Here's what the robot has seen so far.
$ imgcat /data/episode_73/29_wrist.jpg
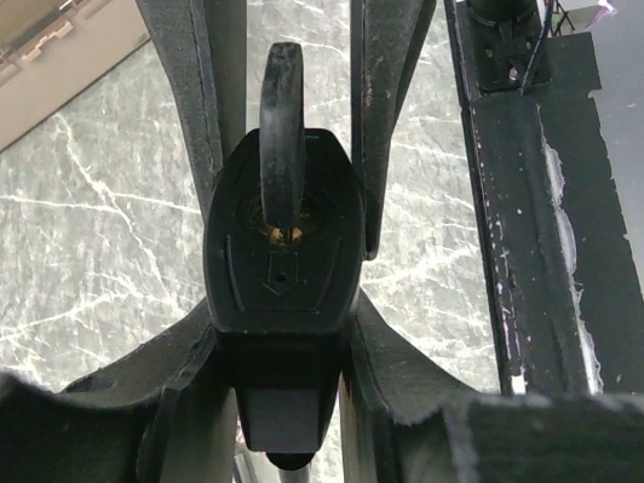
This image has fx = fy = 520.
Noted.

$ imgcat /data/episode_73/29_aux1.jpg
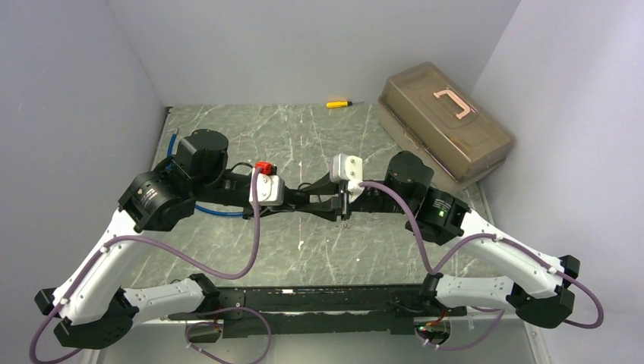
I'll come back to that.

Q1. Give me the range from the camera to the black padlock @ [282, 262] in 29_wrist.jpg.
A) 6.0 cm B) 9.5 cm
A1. B) 9.5 cm

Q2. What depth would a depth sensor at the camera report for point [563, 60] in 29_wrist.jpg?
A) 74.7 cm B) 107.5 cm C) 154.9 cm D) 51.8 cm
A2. D) 51.8 cm

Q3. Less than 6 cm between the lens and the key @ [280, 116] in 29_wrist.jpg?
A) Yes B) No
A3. B) No

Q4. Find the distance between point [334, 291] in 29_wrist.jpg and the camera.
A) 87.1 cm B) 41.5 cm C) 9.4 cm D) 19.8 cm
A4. C) 9.4 cm

